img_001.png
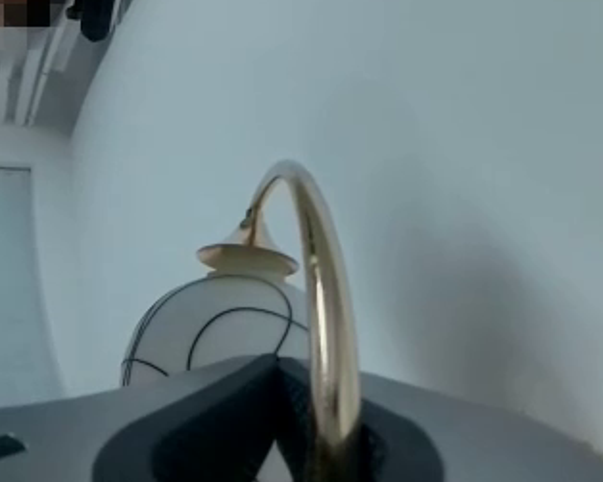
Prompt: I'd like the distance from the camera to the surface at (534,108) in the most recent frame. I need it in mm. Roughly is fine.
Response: Around 315 mm

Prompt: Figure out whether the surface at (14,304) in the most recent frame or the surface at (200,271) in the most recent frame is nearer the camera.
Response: The surface at (200,271) in the most recent frame

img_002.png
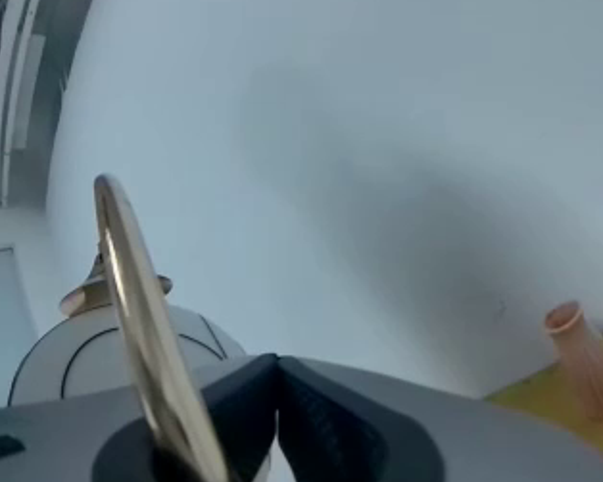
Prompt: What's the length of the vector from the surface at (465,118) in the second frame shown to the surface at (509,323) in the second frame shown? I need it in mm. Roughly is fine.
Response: Around 295 mm

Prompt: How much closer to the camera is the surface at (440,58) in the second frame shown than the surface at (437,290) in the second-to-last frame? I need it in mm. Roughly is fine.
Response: 79 mm

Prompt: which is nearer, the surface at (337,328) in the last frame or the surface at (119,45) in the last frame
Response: The surface at (337,328) in the last frame

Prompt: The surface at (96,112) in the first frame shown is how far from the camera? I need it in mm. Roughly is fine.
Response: Around 1262 mm

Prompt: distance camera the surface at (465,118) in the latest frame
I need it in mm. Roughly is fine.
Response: Around 350 mm

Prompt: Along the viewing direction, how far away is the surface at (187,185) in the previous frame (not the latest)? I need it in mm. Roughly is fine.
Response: Around 754 mm

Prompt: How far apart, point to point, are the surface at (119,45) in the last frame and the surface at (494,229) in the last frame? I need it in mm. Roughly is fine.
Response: Around 1219 mm

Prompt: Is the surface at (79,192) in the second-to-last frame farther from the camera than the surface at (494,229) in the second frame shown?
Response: Yes

